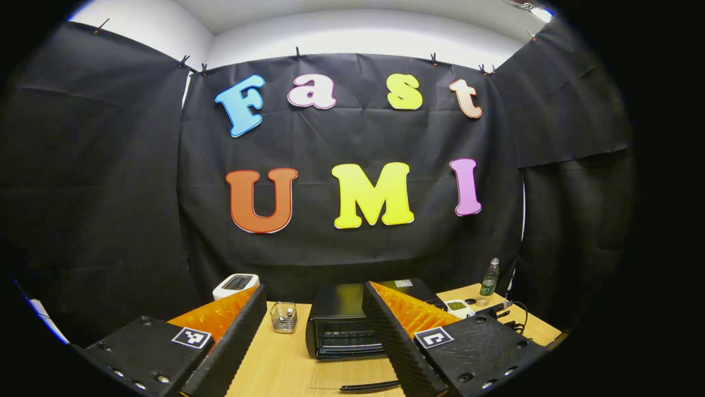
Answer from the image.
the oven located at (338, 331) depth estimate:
496mm
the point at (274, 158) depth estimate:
821mm
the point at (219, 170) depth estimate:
778mm
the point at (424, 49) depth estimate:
1012mm
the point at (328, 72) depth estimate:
895mm
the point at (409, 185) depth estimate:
873mm
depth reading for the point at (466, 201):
881mm
